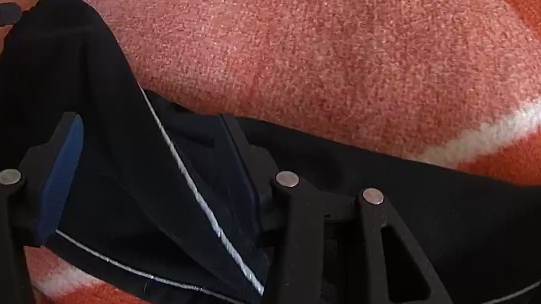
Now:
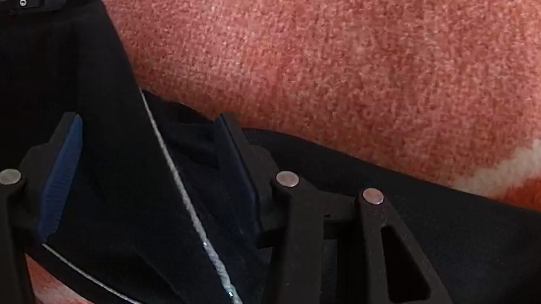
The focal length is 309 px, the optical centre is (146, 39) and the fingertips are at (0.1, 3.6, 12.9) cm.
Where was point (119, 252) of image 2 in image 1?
[123, 227]
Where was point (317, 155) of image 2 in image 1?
[295, 143]
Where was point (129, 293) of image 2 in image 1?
[132, 264]
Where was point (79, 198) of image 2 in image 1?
[88, 182]
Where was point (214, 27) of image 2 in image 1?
[203, 42]
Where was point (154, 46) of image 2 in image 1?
[154, 58]
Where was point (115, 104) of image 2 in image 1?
[124, 100]
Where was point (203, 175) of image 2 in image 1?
[201, 154]
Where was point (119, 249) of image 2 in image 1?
[123, 225]
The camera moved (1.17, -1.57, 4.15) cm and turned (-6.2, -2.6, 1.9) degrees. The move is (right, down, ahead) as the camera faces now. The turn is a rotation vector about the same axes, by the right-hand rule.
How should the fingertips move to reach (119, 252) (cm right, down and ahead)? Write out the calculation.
Match in image 1: (123, 227)
Lens distortion: too large to triangulate
Depth by eye ≈ 13.6 cm
Right of the camera ≈ -1.4 cm
Down from the camera ≈ 11.4 cm
From the fingertips = (right, down, depth) - fingertips = (-1.4, 11.4, 13.6) - (0.1, 3.6, 12.9) = (-1.5, 7.8, 0.7) cm
Between the fingers? no
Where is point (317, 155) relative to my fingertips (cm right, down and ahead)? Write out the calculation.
Match in image 1: (295, 143)
Lens distortion: too large to triangulate
Depth by eye ≈ 11.3 cm
Right of the camera ≈ 7.5 cm
Down from the camera ≈ 5.1 cm
From the fingertips = (right, down, depth) - fingertips = (7.5, 5.1, 11.3) - (0.1, 3.6, 12.9) = (7.4, 1.5, -1.6) cm
Between the fingers? no
